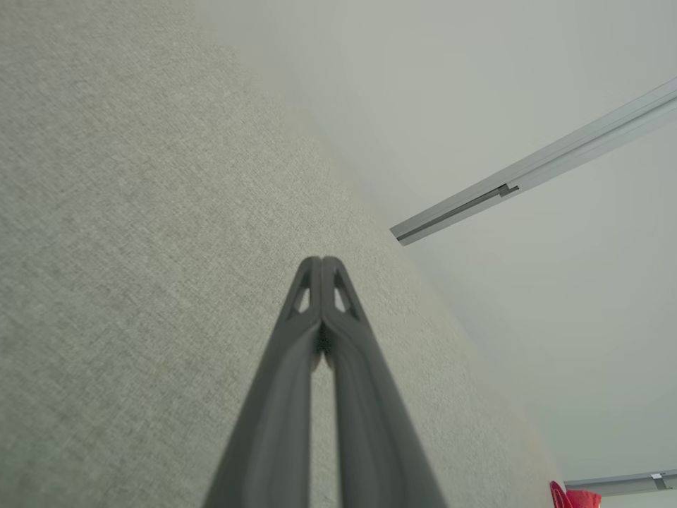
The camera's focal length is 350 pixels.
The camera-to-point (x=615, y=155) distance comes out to 60.7 cm.
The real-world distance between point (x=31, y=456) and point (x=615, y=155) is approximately 81.3 cm.
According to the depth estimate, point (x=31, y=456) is 10.4 cm from the camera.
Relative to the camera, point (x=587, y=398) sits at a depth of 91.6 cm.
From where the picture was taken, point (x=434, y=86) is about 59.6 cm away.
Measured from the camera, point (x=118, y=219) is 15.7 cm away.
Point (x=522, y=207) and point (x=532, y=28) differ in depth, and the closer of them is point (x=532, y=28).
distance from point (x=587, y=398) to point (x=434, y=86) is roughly 89.4 cm
